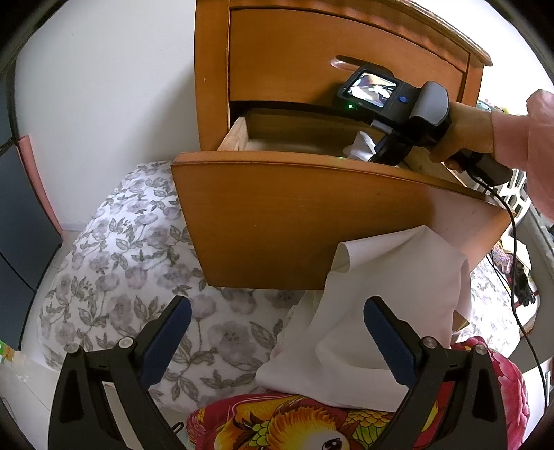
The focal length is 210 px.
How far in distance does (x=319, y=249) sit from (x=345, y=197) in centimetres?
5.7

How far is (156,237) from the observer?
0.433m

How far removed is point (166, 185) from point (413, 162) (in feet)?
2.181

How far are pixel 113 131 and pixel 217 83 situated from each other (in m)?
0.732

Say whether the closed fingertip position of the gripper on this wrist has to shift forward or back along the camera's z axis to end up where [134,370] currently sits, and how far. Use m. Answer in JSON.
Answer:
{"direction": "back", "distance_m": 0.082}

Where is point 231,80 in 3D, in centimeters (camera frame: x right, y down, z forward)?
(-6.2, -22.1, 23.6)

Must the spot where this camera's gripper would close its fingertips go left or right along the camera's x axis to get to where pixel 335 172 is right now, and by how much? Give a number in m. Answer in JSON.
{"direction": "right", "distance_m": 0.039}

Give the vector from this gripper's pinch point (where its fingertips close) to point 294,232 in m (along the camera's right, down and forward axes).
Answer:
(0.015, -0.039, 0.038)

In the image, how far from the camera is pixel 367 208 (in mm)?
150

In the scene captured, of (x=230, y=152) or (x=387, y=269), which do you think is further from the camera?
(x=387, y=269)

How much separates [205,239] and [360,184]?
5.11 inches

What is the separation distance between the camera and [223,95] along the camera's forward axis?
0.810 ft

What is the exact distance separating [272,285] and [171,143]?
28.42 inches

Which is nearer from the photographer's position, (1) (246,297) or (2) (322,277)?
(2) (322,277)

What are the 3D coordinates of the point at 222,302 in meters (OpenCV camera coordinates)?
(-0.092, 0.110, 0.344)

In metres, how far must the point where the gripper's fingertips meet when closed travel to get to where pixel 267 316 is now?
0.224

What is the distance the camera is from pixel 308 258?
0.192m

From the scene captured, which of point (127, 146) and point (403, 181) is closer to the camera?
point (403, 181)

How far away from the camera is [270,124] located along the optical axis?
384mm

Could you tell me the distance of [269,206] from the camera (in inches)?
5.91

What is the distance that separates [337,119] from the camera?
375 mm

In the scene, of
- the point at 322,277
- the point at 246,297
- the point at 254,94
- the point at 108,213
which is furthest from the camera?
the point at 108,213

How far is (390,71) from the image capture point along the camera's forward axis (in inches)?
8.23

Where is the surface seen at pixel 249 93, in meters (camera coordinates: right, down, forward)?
(-0.038, -0.206, 0.252)

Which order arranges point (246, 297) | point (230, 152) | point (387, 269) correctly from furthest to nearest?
point (246, 297) > point (387, 269) > point (230, 152)

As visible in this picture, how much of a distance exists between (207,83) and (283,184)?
8.99 inches

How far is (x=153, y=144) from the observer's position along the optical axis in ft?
2.209
